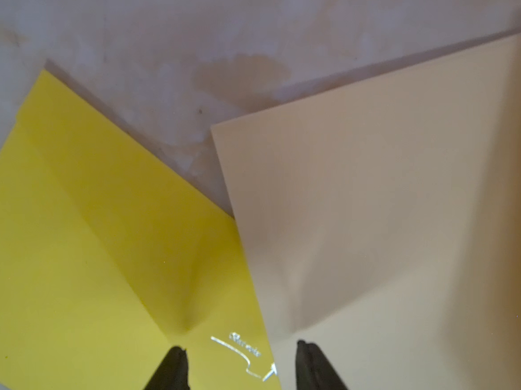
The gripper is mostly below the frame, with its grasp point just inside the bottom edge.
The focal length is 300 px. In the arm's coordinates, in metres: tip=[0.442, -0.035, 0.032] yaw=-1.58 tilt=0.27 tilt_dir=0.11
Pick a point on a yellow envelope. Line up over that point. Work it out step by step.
Yellow envelope: pixel (66, 268)
Where the gripper would land: (246, 321)
Error right in the picture ≈ -0.066 m
Error up in the picture ≈ 0.019 m
Picture right, in the arm's axes = (cos(yaw), sin(yaw)) = (cos(-1.58), sin(-1.58)) = (-0.009, -1.000)
Picture up, in the arm's axes = (-sin(yaw), cos(yaw)) = (1.000, -0.009)
Move = error right × picture right + error up × picture up = -0.066 × (-0.009, -1.000) + 0.019 × (1.000, -0.009) = (0.020, 0.066) m
Goal = tip + move = (0.442, -0.035) + (0.020, 0.066) = (0.462, 0.031) m
Length of the move = √(0.020² + 0.066²) = 0.069 m
Lined up to begin with (within 0.02 m)? 0.069 ≥ 0.02, so no
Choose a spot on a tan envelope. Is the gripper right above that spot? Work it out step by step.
Tan envelope: pixel (402, 221)
Where the gripper would land: (246, 321)
Error right in the picture ≈ 0.055 m
Error up in the picture ≈ 0.039 m
Picture right, in the arm's axes = (cos(yaw), sin(yaw)) = (cos(-1.58), sin(-1.58)) = (-0.009, -1.000)
Picture up, in the arm's axes = (-sin(yaw), cos(yaw)) = (1.000, -0.009)
Move = error right × picture right + error up × picture up = 0.055 × (-0.009, -1.000) + 0.039 × (1.000, -0.009) = (0.039, -0.055) m
Goal = tip + move = (0.442, -0.035) + (0.039, -0.055) = (0.481, -0.090) m
Length of the move = √(0.039² + (-0.055)²) = 0.067 m
Lined up (within 0.02 m)? 0.067 ≥ 0.02, so no
